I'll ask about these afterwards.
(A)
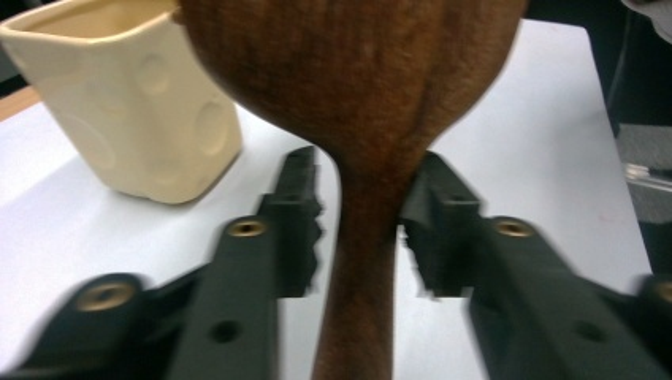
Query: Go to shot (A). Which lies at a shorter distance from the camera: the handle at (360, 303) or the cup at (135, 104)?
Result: handle
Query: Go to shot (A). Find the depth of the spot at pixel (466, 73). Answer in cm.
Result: 8.6
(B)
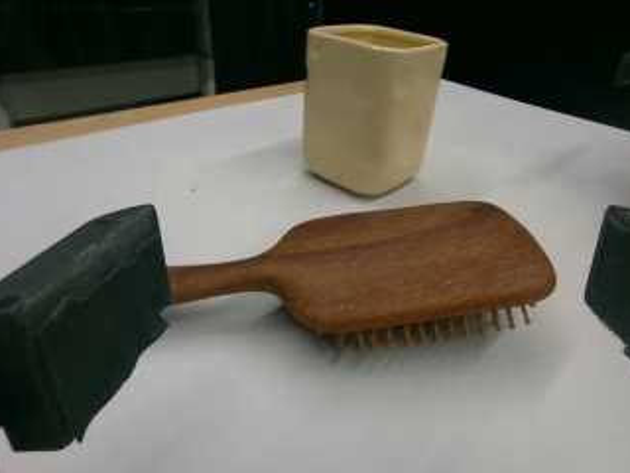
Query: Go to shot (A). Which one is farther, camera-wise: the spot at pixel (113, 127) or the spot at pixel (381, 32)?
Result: spot at pixel (113, 127)
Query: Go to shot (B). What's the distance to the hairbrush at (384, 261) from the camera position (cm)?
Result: 19.3
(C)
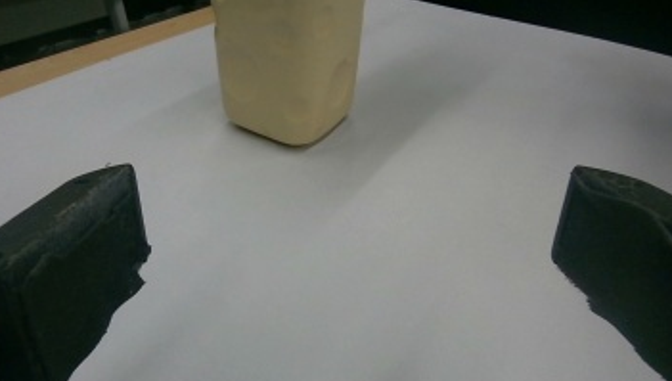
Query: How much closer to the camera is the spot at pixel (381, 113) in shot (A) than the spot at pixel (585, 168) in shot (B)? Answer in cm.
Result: 33.0
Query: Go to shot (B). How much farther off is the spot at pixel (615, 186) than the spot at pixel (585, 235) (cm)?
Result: 8.1
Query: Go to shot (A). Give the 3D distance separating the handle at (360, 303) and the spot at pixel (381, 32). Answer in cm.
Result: 6.8
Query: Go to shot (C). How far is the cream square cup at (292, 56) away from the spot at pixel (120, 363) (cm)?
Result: 18.6
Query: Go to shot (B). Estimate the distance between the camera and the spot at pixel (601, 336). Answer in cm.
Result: 21.6
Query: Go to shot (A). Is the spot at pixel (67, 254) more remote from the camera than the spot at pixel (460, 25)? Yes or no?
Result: yes
